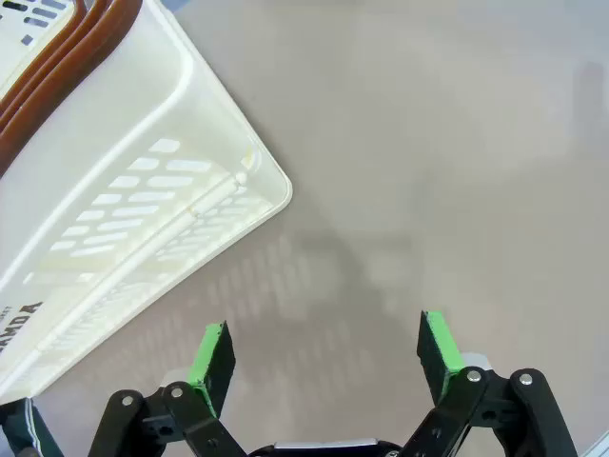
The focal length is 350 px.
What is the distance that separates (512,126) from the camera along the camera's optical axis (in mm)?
232

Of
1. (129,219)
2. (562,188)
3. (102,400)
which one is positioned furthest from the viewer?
(102,400)

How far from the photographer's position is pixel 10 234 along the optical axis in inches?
3.23

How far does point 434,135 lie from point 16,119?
252 millimetres

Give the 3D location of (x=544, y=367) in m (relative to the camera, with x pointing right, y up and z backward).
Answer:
(0.187, -0.105, -0.209)

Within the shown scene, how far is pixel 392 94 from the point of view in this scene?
25.0cm

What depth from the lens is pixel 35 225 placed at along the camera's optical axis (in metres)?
0.090

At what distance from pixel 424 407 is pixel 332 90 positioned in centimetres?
25.3

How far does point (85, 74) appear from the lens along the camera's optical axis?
6.1 centimetres

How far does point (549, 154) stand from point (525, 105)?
0.046 m

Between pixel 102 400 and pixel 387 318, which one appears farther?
pixel 102 400

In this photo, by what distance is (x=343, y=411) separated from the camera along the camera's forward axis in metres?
0.232

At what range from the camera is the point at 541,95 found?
0.230m

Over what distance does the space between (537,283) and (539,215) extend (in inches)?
2.03

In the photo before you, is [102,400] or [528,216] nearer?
[528,216]

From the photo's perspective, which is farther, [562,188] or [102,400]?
[102,400]

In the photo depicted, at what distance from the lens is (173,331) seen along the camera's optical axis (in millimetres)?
258

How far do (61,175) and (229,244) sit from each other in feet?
0.563

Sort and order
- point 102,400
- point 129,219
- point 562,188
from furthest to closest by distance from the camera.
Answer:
1. point 102,400
2. point 562,188
3. point 129,219

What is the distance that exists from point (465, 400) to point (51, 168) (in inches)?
5.22

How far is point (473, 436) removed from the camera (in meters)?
0.213

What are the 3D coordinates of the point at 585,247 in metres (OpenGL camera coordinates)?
(0.226, -0.010, -0.213)

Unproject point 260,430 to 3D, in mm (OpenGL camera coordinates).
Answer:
(-36, -154, -239)
